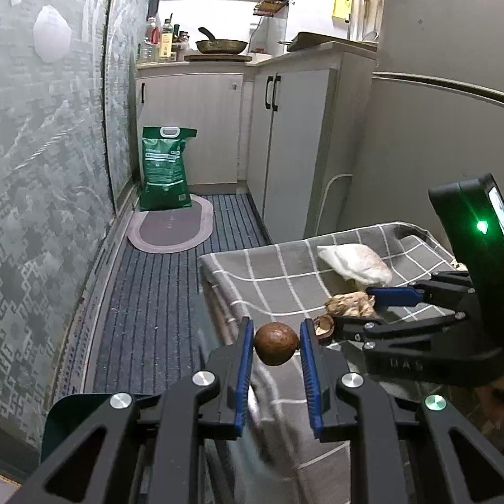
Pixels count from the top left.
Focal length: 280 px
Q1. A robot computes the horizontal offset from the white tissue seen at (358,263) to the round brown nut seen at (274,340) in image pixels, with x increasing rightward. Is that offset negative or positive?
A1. Negative.

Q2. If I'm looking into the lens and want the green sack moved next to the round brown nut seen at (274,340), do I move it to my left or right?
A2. Left.

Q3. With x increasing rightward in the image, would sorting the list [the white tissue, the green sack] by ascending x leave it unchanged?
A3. No.

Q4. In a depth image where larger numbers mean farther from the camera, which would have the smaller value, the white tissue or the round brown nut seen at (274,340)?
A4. The round brown nut.

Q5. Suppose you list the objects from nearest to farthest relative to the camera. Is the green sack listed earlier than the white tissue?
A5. No.

